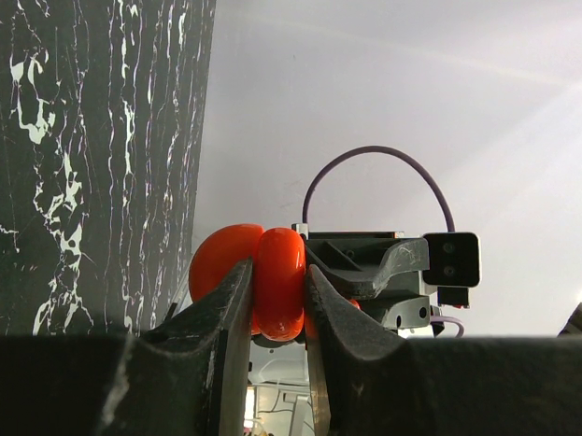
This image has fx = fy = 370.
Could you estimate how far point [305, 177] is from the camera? 77 centimeters
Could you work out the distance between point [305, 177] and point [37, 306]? 61 centimeters
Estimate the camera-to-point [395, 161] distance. 77 centimeters
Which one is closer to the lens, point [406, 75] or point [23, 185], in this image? point [23, 185]
